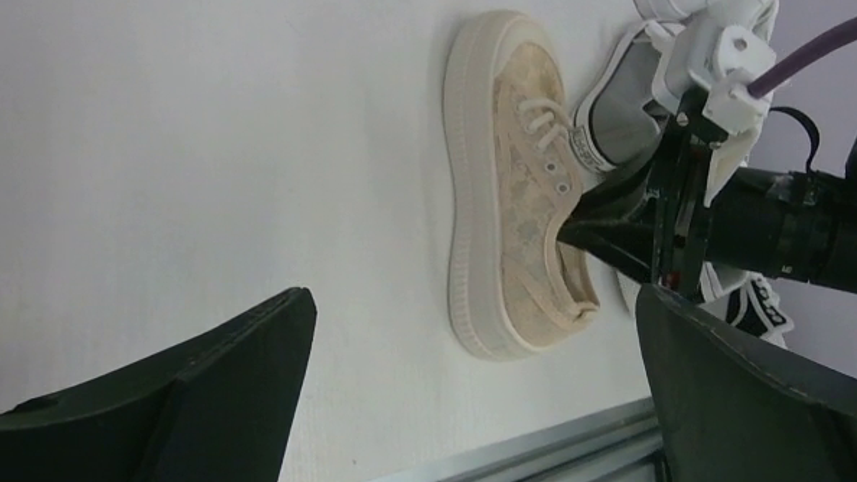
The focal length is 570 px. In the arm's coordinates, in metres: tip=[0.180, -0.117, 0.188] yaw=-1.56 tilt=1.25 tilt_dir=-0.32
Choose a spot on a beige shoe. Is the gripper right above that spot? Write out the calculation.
Beige shoe: at (521, 289)
Going straight down, the gripper lands at: (220, 328)
Offset right in the image ≈ 0.154 m
Offset up in the image ≈ 0.028 m
Image right, in the arm's axes = (cos(yaw), sin(yaw)) = (cos(-1.56), sin(-1.56)) = (0.011, -1.000)
Image up, in the arm's axes = (-sin(yaw), cos(yaw)) = (1.000, 0.011)
Move = offset right × image right + offset up × image up = 0.154 × (0.011, -1.000) + 0.028 × (1.000, 0.011) = (0.030, -0.154) m
Target = tip + move = (0.180, -0.117) + (0.030, -0.154) = (0.210, -0.271) m
Distance to move = √(0.030² + (-0.154)²) = 0.157 m
Lined up (within 0.02 m)? 0.157 ≥ 0.02, so no
